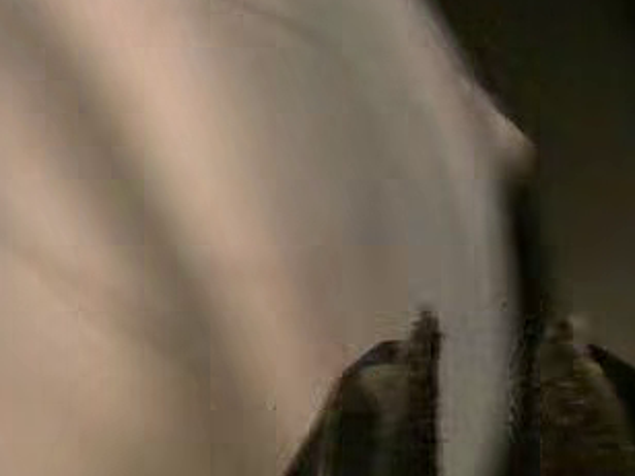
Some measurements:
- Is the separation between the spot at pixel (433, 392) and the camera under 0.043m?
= No
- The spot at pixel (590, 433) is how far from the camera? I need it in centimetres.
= 8.5
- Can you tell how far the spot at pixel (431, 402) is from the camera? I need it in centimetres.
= 8.6
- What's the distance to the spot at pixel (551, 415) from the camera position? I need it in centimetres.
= 9.4
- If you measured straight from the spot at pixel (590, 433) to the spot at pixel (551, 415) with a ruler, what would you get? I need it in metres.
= 0.009
